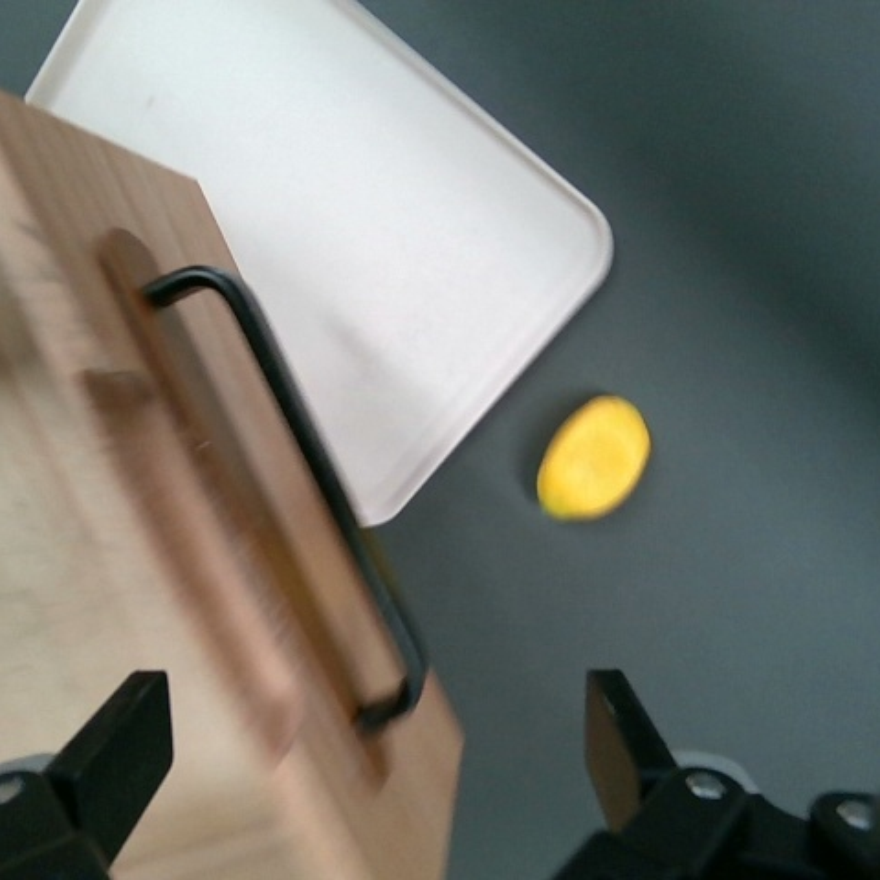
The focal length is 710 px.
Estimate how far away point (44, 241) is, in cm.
19.3
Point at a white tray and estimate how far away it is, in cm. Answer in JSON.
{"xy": [413, 252], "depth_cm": 46.9}
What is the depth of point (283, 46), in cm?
45.8
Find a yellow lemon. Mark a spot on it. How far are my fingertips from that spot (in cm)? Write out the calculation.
Where the fingertips would meet: pixel (371, 683), depth ≈ 15.5 cm
Yellow lemon: pixel (596, 457), depth ≈ 43.7 cm
Ahead = object depth - fingertip depth = 43.7 - 15.5 = 28.2 cm
Right of the fingertips ≈ 12.1 cm
Down from the fingertips ≈ -4.3 cm
Distance = √(ahead² + right² + down²) = √(28.2² + 12.1² + (-4.3)²) = 31.0 cm
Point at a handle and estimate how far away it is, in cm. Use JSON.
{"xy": [164, 292], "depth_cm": 23.1}
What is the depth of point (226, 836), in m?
0.331
